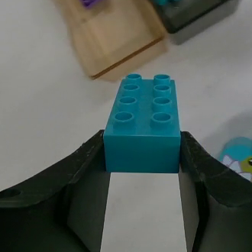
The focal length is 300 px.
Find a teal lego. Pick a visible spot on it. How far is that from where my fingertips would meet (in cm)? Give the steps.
Where the fingertips would meet: at (143, 137), depth: about 14.9 cm
Teal lego: at (143, 117), depth: about 13.4 cm
Ahead = object depth - fingertip depth = 13.4 - 14.9 = -1.5 cm
Right of the fingertips: about 0.1 cm
Down from the fingertips: about -1.0 cm
Straight-line distance = sqrt(ahead^2 + right^2 + down^2) = sqrt((-1.5)^2 + 0.1^2 + (-1.0)^2) = 1.8 cm
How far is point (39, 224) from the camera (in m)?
0.060
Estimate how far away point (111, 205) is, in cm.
32.2
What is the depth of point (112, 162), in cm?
12.8
